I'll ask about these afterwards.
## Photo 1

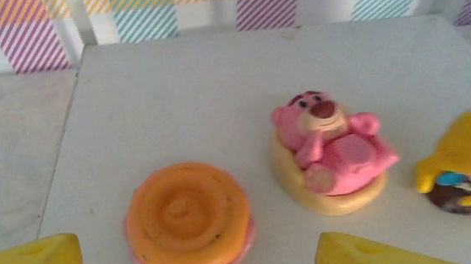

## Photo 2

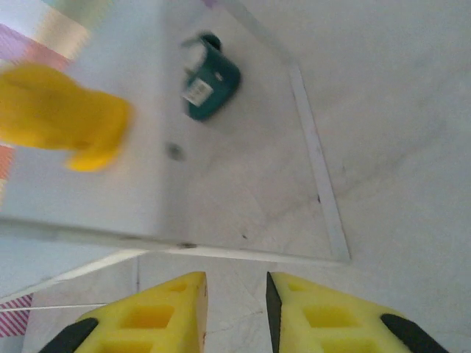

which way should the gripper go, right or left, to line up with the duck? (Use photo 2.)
left
